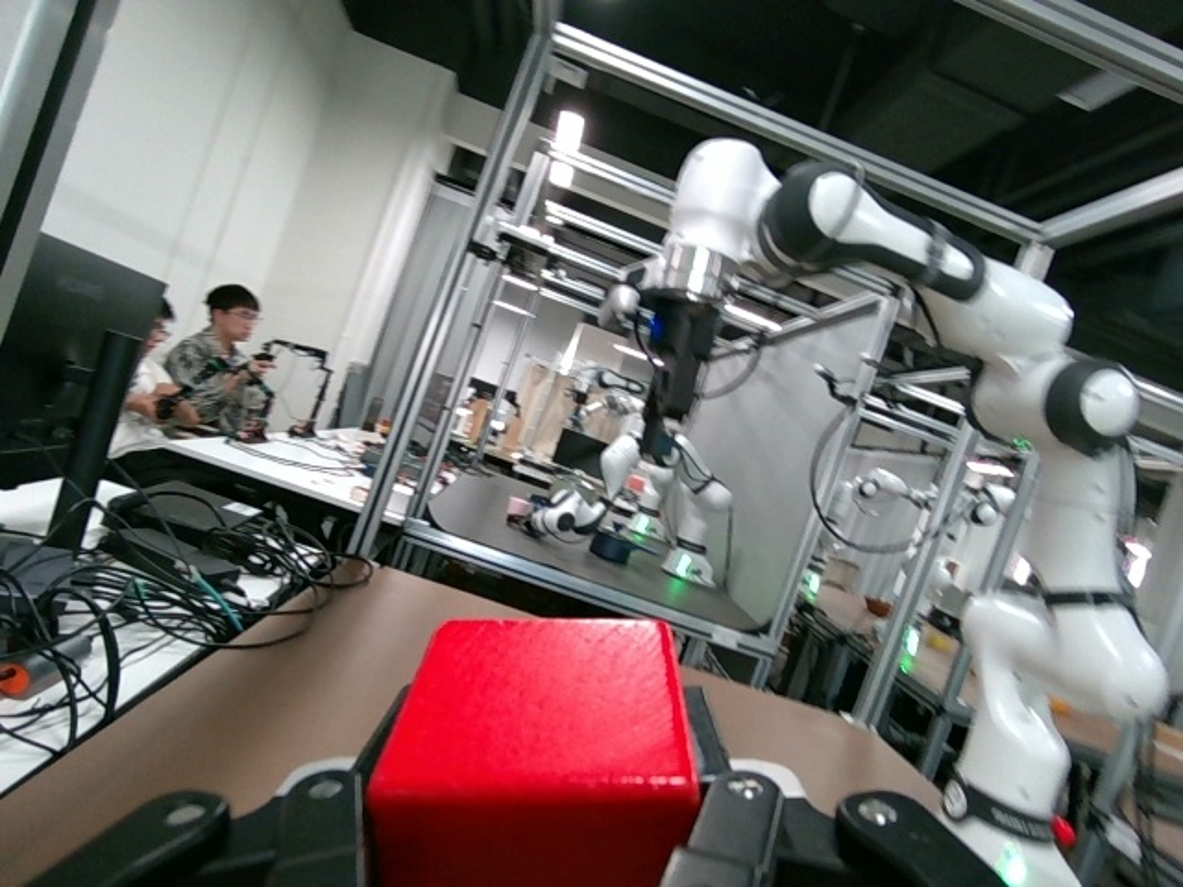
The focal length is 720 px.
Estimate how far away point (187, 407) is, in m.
2.879
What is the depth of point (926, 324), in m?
0.872
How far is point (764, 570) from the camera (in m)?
2.552
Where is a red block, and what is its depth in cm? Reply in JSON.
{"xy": [536, 765], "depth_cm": 10.6}
